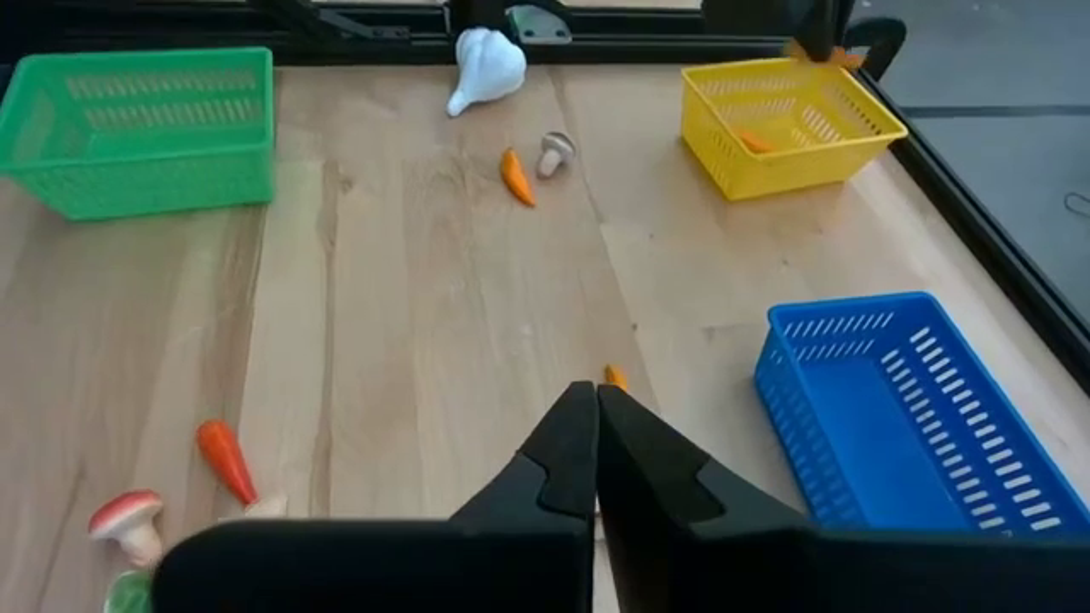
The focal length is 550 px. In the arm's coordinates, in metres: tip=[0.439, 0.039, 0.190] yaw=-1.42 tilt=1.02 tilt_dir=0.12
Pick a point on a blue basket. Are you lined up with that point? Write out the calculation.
Blue basket: at (886, 407)
Where the gripper would land, going straight down: (550, 595)
Error right in the image ≈ 0.211 m
Error up in the image ≈ 0.110 m
Image right, in the arm's axes = (cos(yaw), sin(yaw)) = (cos(-1.42), sin(-1.42)) = (0.150, -0.989)
Image up, in the arm's axes = (-sin(yaw), cos(yaw)) = (0.989, 0.150)
Move = error right * image right + error up * image up = 0.211 * (0.150, -0.989) + 0.110 * (0.989, 0.150) = (0.140, -0.192) m
New position = tip + move = (0.439, 0.039) + (0.140, -0.192) = (0.579, -0.153) m
Distance to move = sqrt(0.140^2 + (-0.192)^2) = 0.238 m
Lined up (within 0.02 m)? 0.238 >= 0.02, so no
